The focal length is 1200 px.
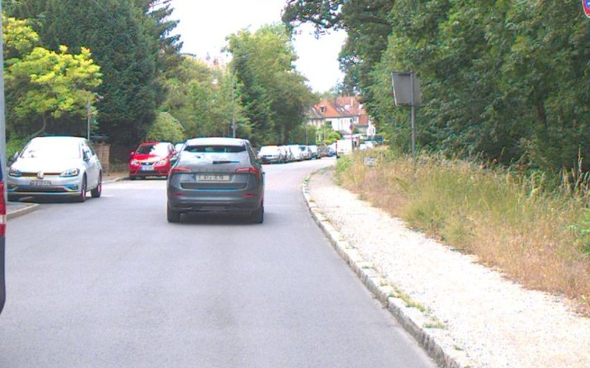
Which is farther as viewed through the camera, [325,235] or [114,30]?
[114,30]

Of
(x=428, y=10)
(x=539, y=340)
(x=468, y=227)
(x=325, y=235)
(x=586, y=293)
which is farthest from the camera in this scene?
(x=428, y=10)

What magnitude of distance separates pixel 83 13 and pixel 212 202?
31.3 m

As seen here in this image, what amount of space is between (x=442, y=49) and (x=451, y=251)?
11.3 metres

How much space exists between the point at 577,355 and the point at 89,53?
130 ft

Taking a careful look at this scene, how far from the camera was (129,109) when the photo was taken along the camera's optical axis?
1998 inches

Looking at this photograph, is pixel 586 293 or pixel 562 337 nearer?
pixel 562 337

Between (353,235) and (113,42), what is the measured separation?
34.0 meters

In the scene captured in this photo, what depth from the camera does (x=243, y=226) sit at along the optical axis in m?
20.6

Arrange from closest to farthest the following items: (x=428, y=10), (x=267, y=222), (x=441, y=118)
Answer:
(x=267, y=222), (x=428, y=10), (x=441, y=118)

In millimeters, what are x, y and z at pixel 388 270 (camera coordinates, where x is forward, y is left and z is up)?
(12990, -986, -880)

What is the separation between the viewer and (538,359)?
7.84 meters

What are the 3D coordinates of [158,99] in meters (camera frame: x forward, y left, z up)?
(59.15, 6.74, 3.98)

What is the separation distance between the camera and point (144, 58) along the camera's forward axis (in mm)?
51010

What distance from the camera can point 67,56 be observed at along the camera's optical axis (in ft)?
164

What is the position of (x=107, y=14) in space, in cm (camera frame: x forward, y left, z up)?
(4993, 788, 679)

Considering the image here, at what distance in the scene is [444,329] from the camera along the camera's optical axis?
897 centimetres

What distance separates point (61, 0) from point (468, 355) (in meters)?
44.8

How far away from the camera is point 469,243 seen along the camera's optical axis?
15042 millimetres

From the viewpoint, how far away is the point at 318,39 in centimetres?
7489

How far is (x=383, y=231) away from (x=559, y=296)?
7679 mm

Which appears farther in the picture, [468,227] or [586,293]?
[468,227]

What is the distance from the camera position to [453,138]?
112 feet
